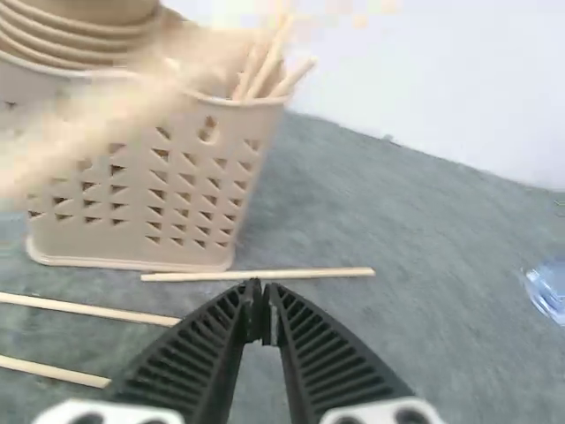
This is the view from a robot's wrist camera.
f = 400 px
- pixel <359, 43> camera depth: 17.7in
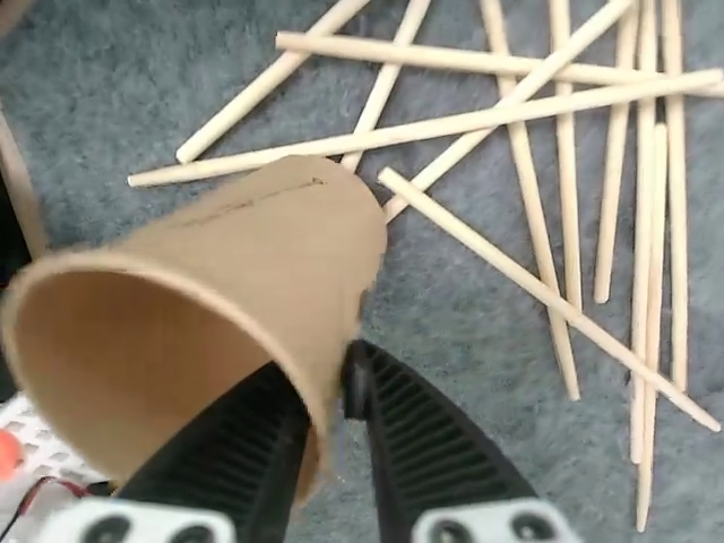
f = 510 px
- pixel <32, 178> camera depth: 7.1in
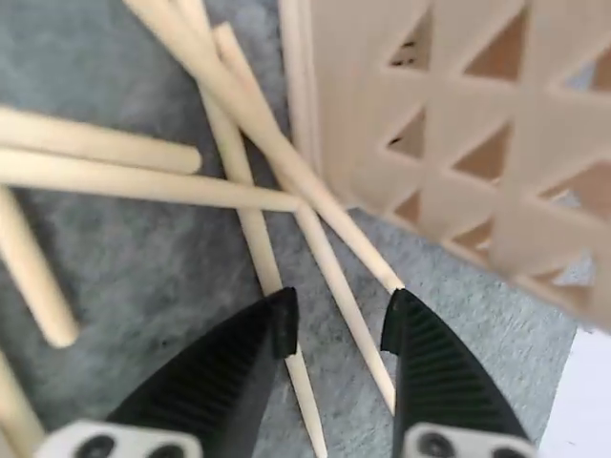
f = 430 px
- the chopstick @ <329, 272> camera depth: 5.7in
